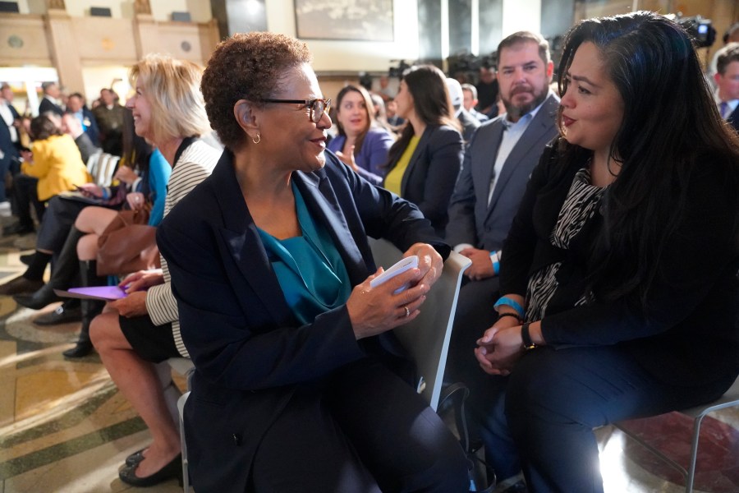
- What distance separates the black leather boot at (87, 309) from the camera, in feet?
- Somewhere near 7.8 feet.
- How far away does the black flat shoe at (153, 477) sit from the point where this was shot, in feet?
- It's 5.4 feet away.
